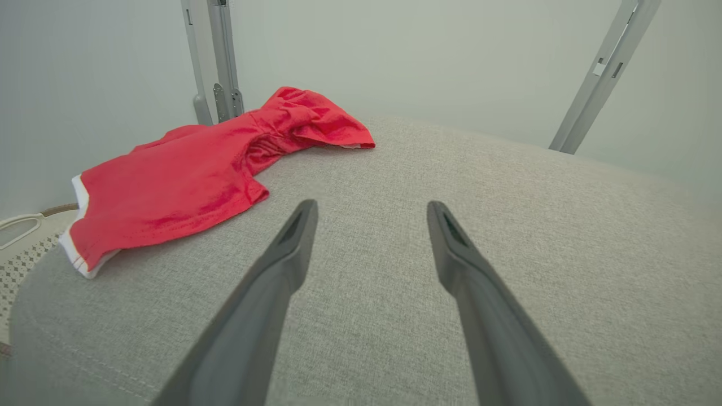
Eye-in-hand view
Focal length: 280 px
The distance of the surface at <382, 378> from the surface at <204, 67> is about 92 cm.
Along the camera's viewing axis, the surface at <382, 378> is 17 cm out.
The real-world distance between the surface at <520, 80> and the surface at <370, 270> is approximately 69 cm.
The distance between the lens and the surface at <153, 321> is 18 cm.
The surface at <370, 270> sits 22 cm from the camera.
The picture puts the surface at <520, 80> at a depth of 66 cm.
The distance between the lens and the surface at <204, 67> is 78 cm.
